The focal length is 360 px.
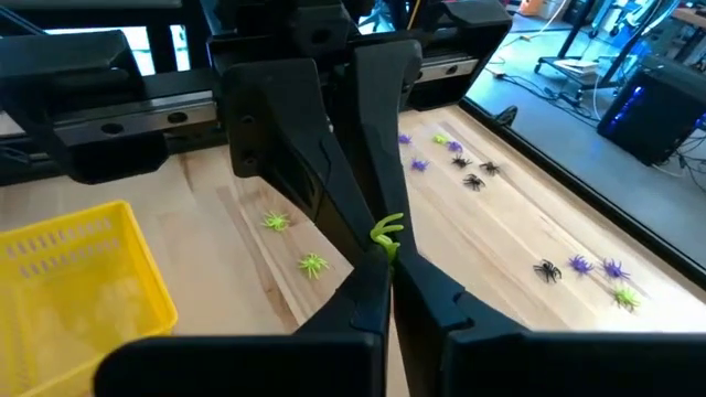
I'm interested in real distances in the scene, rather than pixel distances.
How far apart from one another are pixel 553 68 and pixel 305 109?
419.2 cm

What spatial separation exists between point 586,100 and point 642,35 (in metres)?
0.612

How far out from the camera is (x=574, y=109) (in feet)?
9.999

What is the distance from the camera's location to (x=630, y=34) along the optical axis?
3.355 m

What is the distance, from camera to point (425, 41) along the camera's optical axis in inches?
6.17

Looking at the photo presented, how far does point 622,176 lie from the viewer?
2.397 m

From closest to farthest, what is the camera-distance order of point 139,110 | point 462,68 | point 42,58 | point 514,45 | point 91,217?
point 42,58, point 139,110, point 462,68, point 91,217, point 514,45

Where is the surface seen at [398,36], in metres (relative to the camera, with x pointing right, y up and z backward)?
(0.016, 0.067, -0.147)

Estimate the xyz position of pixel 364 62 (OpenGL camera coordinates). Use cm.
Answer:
(0.2, 4.8, -12.7)

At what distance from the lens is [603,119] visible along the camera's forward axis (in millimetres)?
2795

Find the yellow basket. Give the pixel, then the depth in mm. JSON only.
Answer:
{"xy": [66, 238], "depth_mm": 331}

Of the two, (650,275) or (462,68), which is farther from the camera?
(650,275)

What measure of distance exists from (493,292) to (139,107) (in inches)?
15.69

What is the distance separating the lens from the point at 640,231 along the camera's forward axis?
53.1 cm

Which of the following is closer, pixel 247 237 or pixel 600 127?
pixel 247 237

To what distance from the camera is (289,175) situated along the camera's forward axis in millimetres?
137

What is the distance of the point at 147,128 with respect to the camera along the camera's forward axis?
0.407ft

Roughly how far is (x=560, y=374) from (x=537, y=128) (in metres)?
3.023
